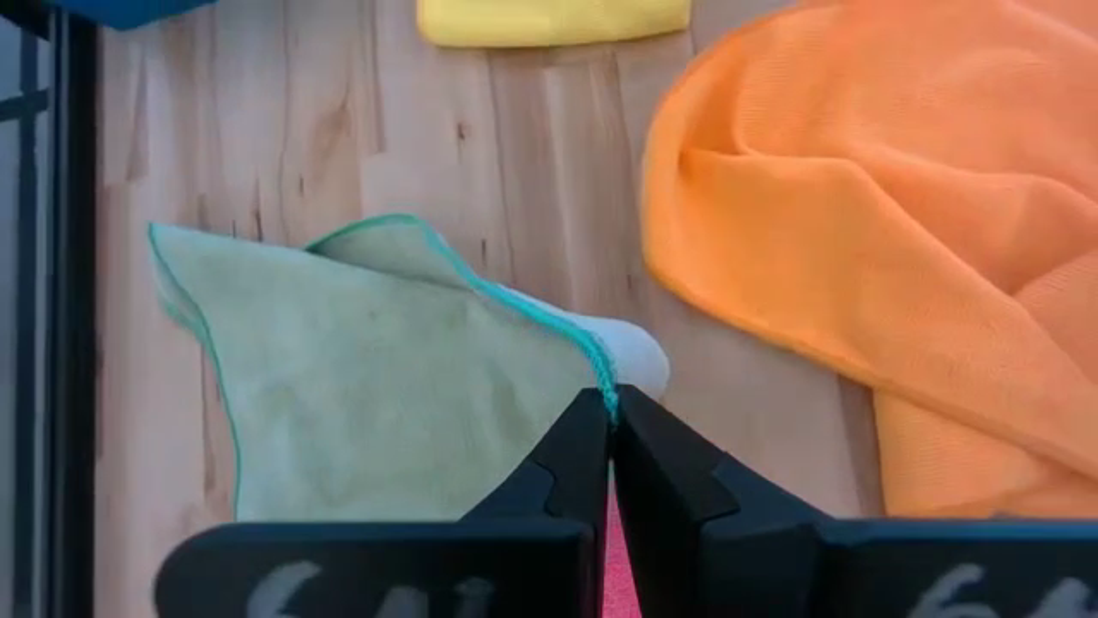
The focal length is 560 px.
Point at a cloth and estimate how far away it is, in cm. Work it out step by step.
Pixel: (558, 31)
Opposite edges: (419, 23), (687, 23)
Apparent span = 687 − 419 = 268 px
Real span ≈ 16.2 cm
Depth = focal length × real span ÷ apparent span = 560 × 16.2 ÷ 268 = 33.9 cm
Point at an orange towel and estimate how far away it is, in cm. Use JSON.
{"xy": [870, 160], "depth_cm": 27.3}
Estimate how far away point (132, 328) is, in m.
0.40
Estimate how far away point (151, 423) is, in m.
0.38
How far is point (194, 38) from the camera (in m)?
0.41
